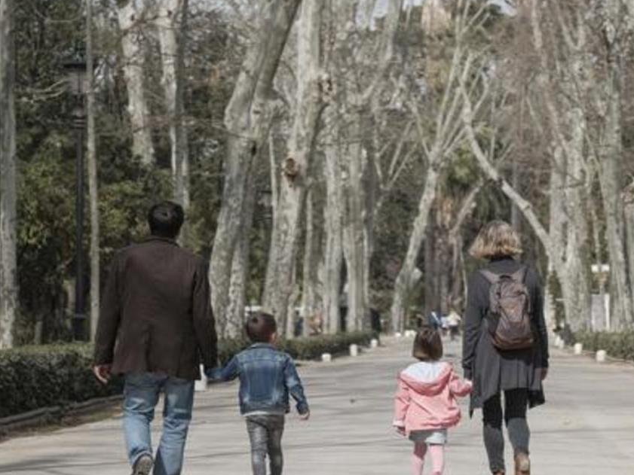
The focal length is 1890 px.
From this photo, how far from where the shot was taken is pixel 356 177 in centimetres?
6534

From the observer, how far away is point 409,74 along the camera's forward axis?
72.3 m

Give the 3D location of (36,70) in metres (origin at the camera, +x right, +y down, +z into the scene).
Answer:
(-7.83, -4.67, 52.67)

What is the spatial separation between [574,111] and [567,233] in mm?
12536

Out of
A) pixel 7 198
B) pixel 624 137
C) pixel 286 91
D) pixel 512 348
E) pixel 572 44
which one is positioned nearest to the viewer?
pixel 512 348

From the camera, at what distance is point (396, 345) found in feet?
240

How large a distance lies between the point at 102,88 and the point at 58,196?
1401cm

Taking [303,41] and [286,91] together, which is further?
[286,91]

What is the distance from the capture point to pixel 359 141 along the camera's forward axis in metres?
60.0

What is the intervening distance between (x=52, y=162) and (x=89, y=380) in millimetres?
22788

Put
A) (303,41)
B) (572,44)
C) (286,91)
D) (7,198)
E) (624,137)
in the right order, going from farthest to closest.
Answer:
(624,137) > (286,91) > (572,44) > (303,41) > (7,198)

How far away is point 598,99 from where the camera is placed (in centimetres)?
5124

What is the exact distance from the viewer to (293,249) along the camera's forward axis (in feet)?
142

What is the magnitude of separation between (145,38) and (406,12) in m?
30.4

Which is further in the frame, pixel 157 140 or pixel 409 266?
pixel 409 266

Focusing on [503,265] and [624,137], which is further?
[624,137]

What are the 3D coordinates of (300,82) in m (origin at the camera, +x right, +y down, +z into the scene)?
(-0.36, -3.41, 41.45)

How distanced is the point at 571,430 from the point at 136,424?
28.5 ft

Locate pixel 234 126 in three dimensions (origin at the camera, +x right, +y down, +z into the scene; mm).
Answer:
(-1588, -2141, 36497)

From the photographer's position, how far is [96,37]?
47819mm

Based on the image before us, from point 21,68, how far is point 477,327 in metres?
41.4

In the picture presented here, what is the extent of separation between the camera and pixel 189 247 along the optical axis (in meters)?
50.5

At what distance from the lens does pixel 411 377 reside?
11463 mm
